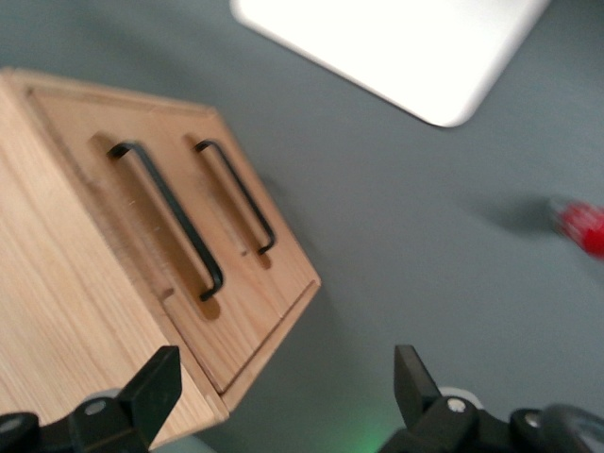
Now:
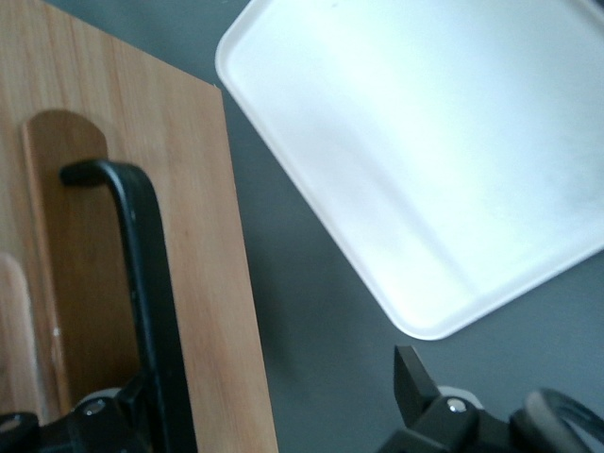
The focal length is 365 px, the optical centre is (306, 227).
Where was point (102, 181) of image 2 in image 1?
moved
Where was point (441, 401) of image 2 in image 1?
on the gripper
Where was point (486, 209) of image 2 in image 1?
[461, 24]
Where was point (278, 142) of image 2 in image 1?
[304, 45]
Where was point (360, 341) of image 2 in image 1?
[412, 153]
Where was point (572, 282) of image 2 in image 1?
[528, 45]
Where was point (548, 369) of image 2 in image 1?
[534, 106]
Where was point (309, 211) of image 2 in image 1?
[344, 83]
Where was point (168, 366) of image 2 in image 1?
on the gripper
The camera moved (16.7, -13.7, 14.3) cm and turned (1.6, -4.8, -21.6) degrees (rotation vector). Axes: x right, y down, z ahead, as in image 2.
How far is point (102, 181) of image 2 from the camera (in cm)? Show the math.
In image 1: it moved, so can't triangulate
Estimated depth ≈ 13.5 cm
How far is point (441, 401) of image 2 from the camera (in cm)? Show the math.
In image 1: it moves with the camera, so can't triangulate
Estimated depth ≈ 9.8 cm
